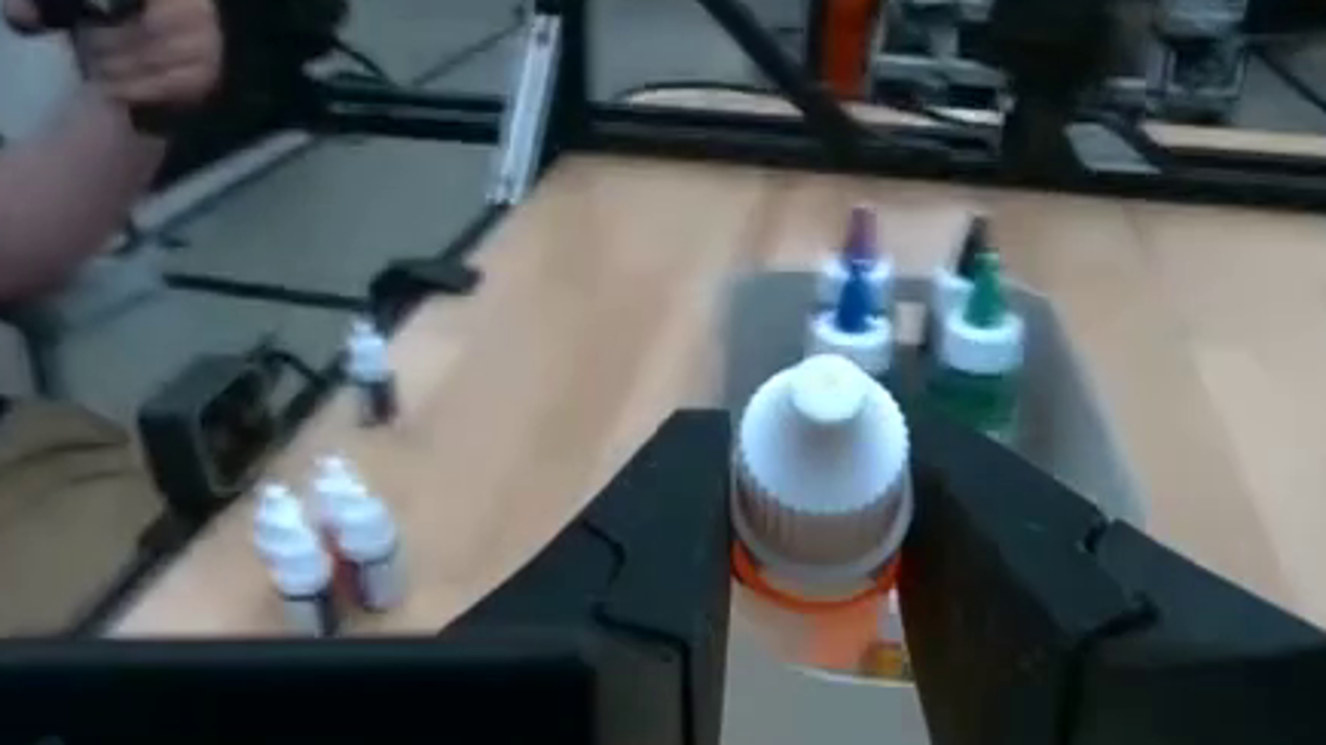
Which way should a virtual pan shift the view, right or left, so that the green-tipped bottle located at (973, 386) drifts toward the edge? Left.
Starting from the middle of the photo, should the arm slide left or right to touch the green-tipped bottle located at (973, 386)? Right.
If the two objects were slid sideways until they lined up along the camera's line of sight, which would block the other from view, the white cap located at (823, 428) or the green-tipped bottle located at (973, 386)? The white cap.
